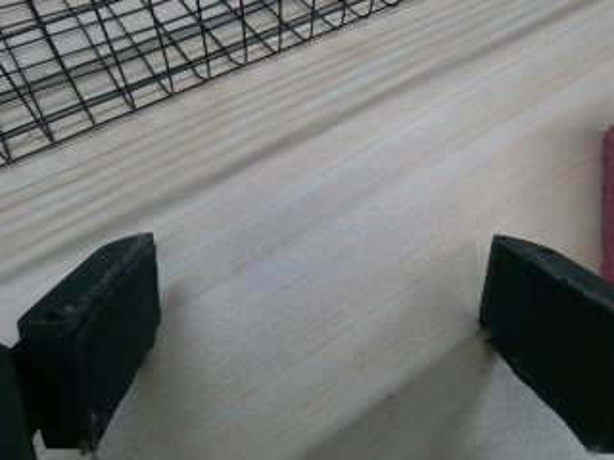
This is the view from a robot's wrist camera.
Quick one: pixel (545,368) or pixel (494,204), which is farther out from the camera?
pixel (494,204)
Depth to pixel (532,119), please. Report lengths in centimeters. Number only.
14.2
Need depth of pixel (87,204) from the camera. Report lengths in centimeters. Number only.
11.9
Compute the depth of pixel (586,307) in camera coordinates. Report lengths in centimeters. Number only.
6.9
